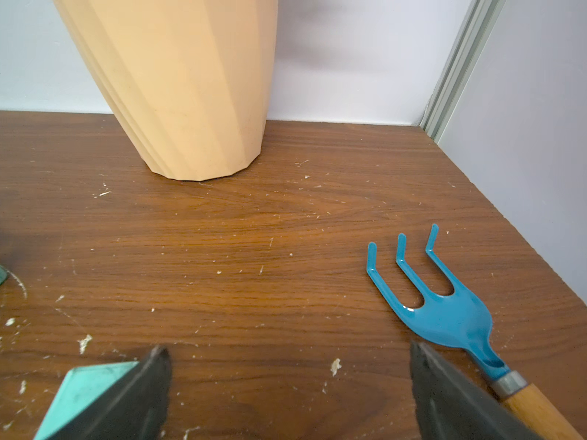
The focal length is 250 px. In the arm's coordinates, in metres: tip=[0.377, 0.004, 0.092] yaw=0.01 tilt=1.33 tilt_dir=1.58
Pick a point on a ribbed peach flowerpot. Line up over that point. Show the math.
Ribbed peach flowerpot: pixel (186, 96)
Spot straight below the gripper: (275, 419)
Error right in the image ≈ -0.079 m
Error up in the image ≈ 0.187 m
Image right, in the arm's axes = (cos(yaw), sin(yaw)) = (cos(0.01), sin(0.01)) = (1.000, 0.010)
Image up, in the arm's axes = (-sin(yaw), cos(yaw)) = (-0.010, 1.000)
Move = error right × image right + error up × image up = -0.079 × (1.000, 0.010) + 0.187 × (-0.010, 1.000) = (-0.081, 0.186) m
New position = tip + move = (0.377, 0.004) + (-0.081, 0.186) = (0.296, 0.190) m
Distance to move = √((-0.081)² + 0.186²) = 0.203 m
Lined up already (within 0.02 m)? 0.203 ≥ 0.02, so no
